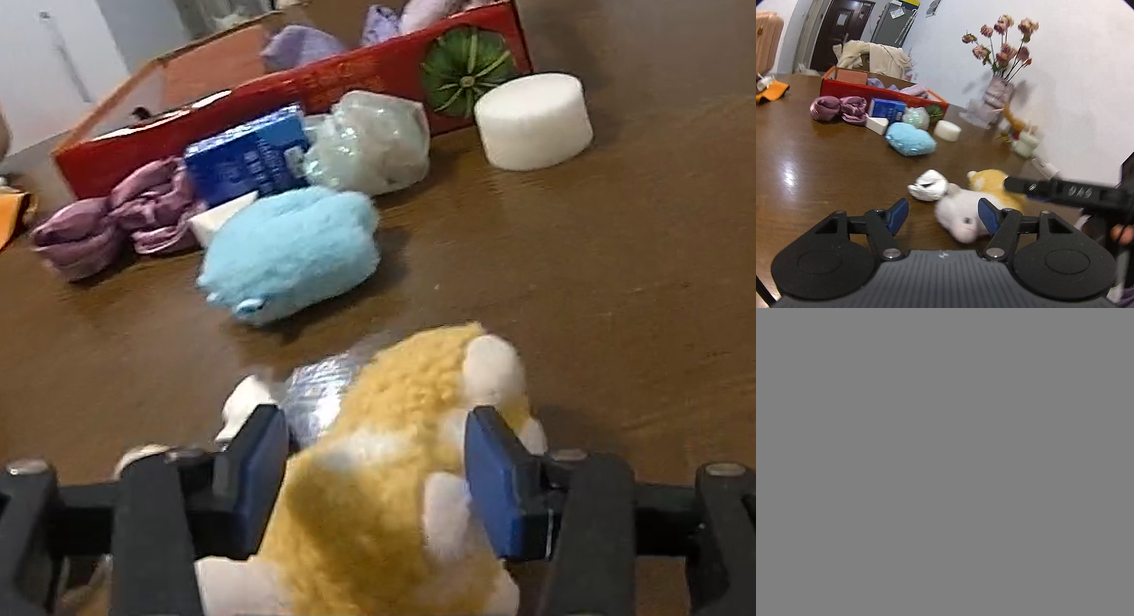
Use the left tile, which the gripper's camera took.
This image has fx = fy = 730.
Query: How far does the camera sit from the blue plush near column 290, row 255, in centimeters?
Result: 32.0 cm
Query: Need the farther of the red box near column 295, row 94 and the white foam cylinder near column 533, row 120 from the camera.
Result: the red box
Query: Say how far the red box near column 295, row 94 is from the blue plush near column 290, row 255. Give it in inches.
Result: 6.0 in
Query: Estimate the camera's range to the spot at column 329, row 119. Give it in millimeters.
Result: 391 mm
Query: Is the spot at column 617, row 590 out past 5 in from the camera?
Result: nope
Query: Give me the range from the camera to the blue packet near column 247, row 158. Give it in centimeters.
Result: 40.5 cm
